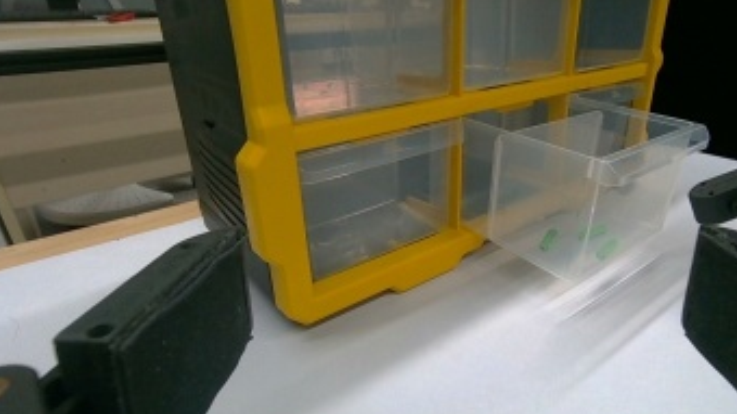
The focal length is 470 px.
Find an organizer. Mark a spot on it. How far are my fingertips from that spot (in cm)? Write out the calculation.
Where the fingertips would meet: pixel (455, 248), depth: about 11.4 cm
Organizer: pixel (408, 61), depth: about 27.2 cm
Forward = object depth - fingertip depth = 27.2 - 11.4 = 15.8 cm
Right of the fingertips: about -1.3 cm
Down from the fingertips: about -9.7 cm
Straight-line distance = sqrt(forward^2 + right^2 + down^2) = sqrt(15.8^2 + (-1.3)^2 + (-9.7)^2) = 18.6 cm
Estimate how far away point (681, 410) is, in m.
0.222
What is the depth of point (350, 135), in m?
0.252
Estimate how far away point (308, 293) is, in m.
0.261
